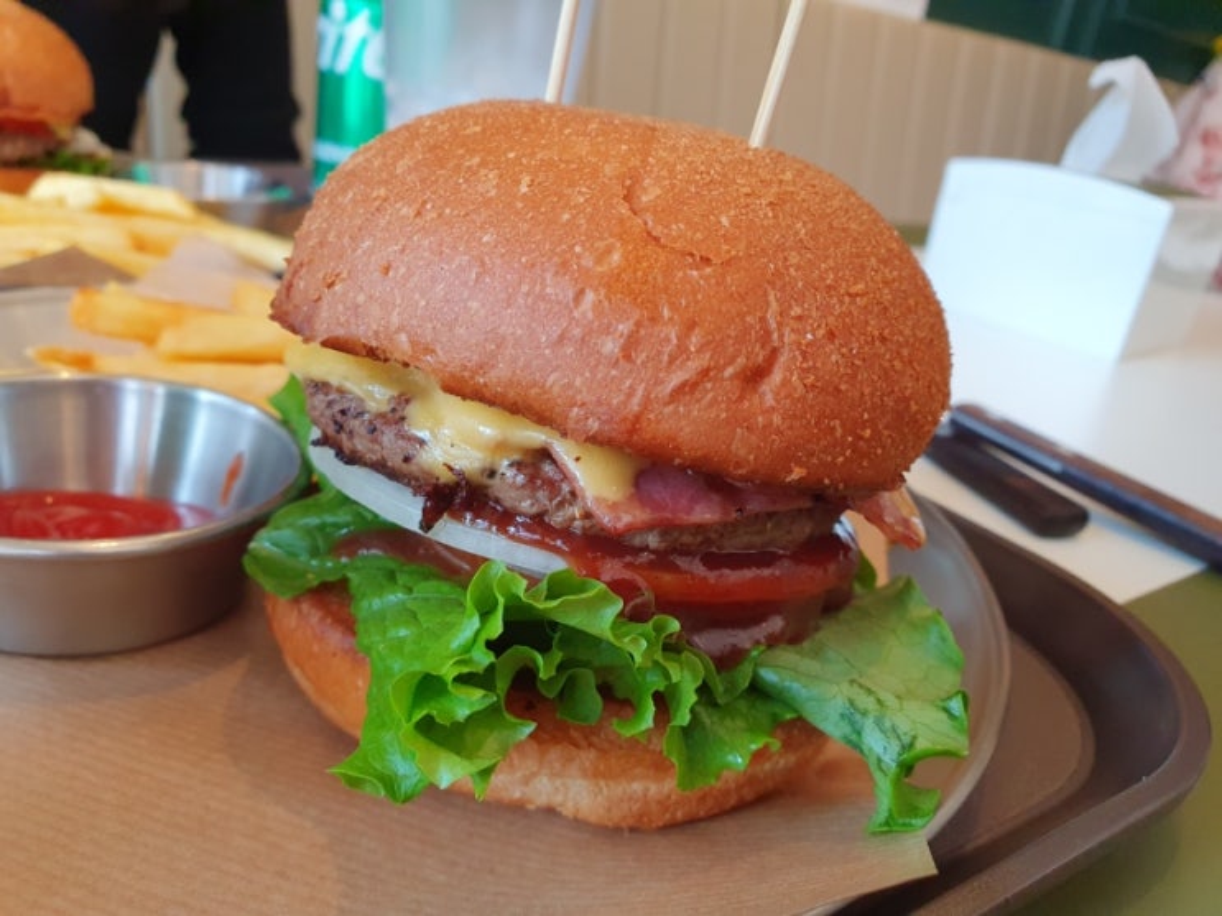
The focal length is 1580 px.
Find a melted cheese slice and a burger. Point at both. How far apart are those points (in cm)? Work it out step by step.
Melted cheese slice: at (466, 423), depth ≈ 25.9 cm
Burger: at (606, 472), depth ≈ 25.3 cm
Gap in the image plane ≈ 2.4 cm
Depth gap = 25.9 − 25.3 = 0.6 cm
Total distance = √(gap in the image plane² + depth gap²) = √(2.4² + 0.6²) = 2.5 cm
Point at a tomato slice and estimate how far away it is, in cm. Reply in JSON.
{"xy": [731, 571], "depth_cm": 26.7}
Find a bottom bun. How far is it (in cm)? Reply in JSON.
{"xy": [551, 745], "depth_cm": 25.9}
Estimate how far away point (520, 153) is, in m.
0.263
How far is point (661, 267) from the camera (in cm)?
24.7
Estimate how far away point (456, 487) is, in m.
0.263
